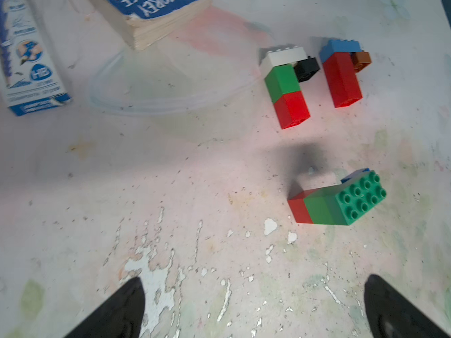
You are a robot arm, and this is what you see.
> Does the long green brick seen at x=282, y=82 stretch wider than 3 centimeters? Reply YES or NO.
YES.
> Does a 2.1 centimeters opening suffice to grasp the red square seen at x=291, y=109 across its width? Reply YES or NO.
NO.
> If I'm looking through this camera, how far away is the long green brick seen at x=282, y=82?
About 31.3 centimeters.
